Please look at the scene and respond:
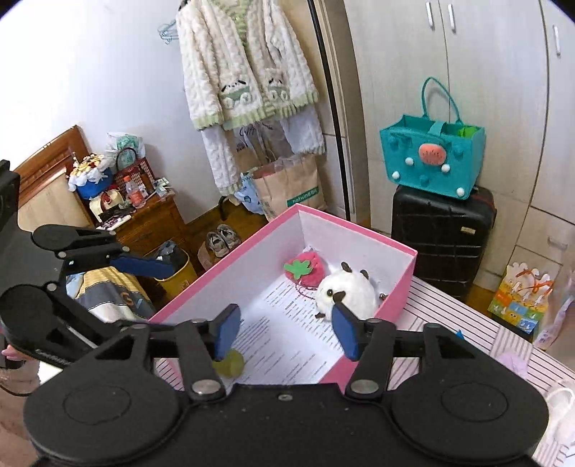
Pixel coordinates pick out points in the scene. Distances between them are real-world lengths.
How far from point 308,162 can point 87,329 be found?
1.27 m

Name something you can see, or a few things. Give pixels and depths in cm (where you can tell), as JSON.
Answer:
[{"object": "yellow-green ball", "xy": [230, 363]}, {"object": "black suitcase", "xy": [442, 229], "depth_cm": 75.1}, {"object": "white round plush", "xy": [346, 287], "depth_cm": 33.0}, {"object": "pink box", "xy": [391, 305], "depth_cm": 28.5}, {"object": "strawberry plush", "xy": [305, 269], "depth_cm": 41.0}]

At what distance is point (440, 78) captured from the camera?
0.63 m

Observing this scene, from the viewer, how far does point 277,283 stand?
44.6 centimetres

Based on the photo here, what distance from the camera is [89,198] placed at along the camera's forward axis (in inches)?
43.19

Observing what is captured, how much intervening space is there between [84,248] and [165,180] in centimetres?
133.2

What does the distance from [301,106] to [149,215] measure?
2.866 ft

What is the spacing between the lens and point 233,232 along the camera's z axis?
162.2 cm

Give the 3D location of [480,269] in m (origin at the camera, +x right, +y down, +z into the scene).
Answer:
(0.866, 0.089, 0.949)

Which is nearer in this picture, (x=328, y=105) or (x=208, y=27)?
(x=208, y=27)

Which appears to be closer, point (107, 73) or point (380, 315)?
point (380, 315)

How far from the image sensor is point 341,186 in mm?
1450

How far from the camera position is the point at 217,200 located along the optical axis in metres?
1.81

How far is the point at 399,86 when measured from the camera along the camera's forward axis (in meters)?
0.75

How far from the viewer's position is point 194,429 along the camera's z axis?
4.2 cm

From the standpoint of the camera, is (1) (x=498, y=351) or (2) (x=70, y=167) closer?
(1) (x=498, y=351)

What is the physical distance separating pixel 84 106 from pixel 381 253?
1572 millimetres

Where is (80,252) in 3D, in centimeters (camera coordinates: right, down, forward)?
(-16.5, 0.2, 17.1)
